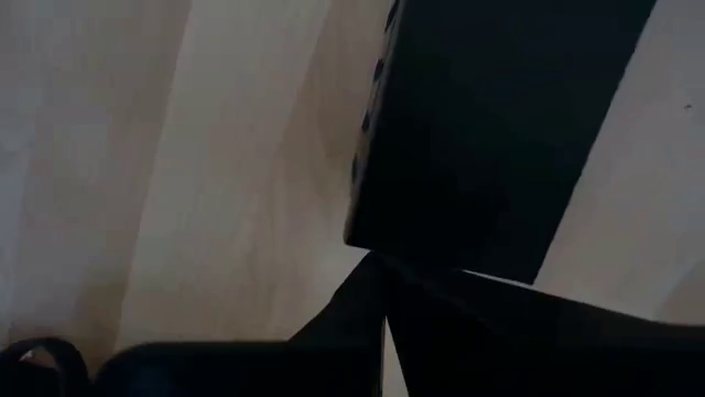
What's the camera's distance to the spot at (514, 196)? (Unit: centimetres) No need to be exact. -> 9 cm.
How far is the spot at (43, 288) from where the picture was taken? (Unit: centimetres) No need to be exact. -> 15 cm.
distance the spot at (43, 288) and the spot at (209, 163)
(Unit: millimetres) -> 91 mm.
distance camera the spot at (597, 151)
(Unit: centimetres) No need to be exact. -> 13 cm.
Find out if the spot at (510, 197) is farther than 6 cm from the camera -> Yep.
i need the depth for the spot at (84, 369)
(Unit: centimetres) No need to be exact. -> 16 cm.
